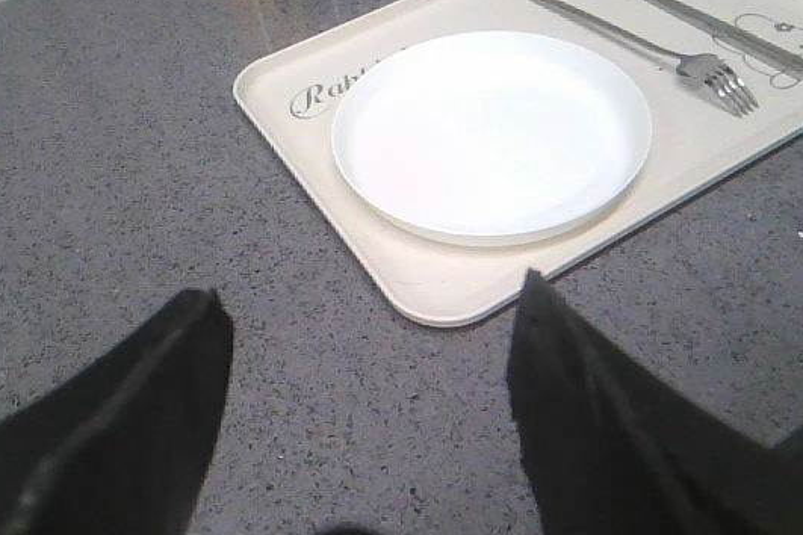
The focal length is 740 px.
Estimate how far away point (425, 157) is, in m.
0.438
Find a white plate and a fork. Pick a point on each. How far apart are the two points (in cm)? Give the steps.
White plate: at (481, 139), depth ≈ 44.4 cm
Fork: at (709, 71), depth ≈ 45.5 cm
Gap across the image ≈ 14.7 cm
Depth gap = 45.5 - 44.4 = 1.1 cm
Distance = √(gap across the image² + depth gap²) = √(14.7² + 1.1²) = 14.7 cm
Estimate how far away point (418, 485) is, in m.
0.301
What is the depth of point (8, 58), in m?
0.593
